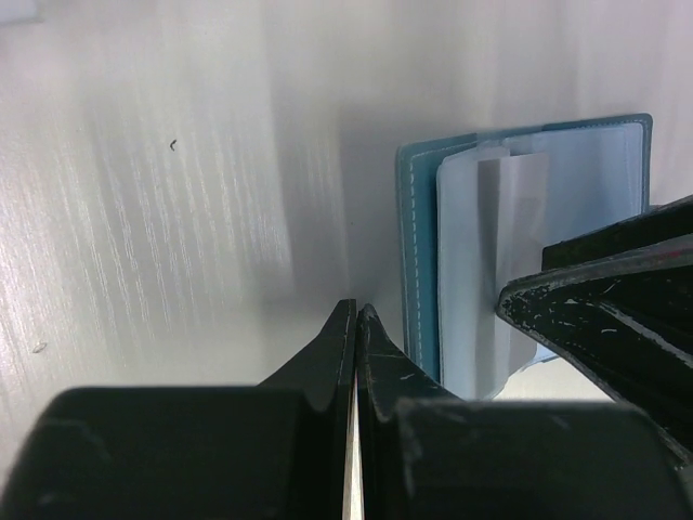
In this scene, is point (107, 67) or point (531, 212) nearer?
point (107, 67)

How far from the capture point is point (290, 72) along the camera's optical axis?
0.127m

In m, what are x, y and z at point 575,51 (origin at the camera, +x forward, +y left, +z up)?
(0.163, -0.087, 0.082)

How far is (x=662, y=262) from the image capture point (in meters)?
0.105

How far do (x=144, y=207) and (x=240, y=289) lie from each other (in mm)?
38

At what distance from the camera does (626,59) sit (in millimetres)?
174

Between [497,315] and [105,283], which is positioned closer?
[105,283]

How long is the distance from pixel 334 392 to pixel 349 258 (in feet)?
0.255

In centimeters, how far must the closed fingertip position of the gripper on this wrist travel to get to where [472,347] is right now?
5.2

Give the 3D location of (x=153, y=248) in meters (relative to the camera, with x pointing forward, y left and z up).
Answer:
(0.124, 0.059, 0.004)

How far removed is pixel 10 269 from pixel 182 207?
0.047 metres

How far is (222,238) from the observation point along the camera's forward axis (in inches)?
5.15

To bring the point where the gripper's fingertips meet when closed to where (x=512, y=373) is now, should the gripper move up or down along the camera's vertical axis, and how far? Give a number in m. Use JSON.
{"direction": "down", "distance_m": 0.028}

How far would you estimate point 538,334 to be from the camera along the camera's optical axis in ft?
0.469

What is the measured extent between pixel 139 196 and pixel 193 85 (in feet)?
0.115

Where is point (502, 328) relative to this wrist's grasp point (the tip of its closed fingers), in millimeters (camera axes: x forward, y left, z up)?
(20, -60, -8)

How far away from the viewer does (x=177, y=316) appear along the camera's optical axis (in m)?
0.131

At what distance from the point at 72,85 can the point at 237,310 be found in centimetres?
7.7

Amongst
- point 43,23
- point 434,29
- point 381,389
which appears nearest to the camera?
point 381,389

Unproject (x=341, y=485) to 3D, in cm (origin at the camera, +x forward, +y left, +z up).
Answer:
(6.6, 0.2, -3.5)

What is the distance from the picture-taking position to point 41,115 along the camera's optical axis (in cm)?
10.7

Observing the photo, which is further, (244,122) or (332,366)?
(244,122)

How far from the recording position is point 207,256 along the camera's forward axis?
0.130 metres

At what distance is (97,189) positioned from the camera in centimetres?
11.6

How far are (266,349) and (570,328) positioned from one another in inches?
3.90

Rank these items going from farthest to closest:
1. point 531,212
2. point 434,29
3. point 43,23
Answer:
1. point 531,212
2. point 434,29
3. point 43,23

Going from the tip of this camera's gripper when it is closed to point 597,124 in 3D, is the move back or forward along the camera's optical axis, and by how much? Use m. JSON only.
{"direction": "forward", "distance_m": 0.026}
